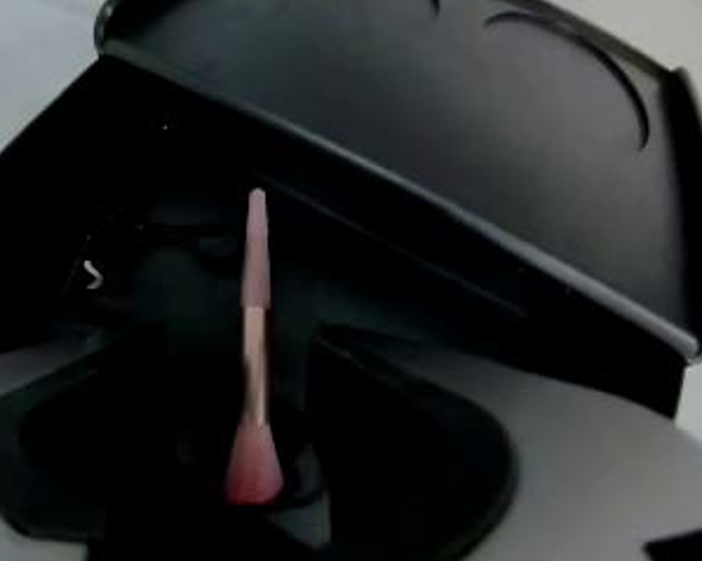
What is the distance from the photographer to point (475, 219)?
10.0 cm

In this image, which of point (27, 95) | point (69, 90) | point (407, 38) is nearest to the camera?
point (69, 90)

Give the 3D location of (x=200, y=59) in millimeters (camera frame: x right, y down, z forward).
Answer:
(-48, -72, 95)

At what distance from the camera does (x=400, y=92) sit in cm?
10.7

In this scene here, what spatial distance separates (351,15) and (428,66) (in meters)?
0.04

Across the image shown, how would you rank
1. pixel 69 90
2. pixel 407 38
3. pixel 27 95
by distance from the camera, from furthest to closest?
pixel 27 95, pixel 407 38, pixel 69 90

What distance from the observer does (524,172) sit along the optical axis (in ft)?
0.35

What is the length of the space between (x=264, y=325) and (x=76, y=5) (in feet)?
0.92

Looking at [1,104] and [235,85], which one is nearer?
[235,85]

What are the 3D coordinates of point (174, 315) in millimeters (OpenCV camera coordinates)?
(-68, 17, 134)

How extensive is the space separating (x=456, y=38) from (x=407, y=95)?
0.04 metres

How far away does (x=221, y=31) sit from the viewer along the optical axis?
0.10 metres

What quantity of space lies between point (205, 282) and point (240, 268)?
16 mm

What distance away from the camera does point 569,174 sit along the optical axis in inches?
4.42

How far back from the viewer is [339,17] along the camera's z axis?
11.3 cm

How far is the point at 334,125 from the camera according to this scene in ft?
0.32

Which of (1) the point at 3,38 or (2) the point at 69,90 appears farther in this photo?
(1) the point at 3,38

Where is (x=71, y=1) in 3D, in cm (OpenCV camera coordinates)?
(-21.2, -21.0, 16.0)

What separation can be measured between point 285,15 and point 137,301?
5.18 inches

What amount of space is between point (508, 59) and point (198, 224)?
0.14 m

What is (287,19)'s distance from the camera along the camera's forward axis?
0.11 metres

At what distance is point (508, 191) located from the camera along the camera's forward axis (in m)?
0.10
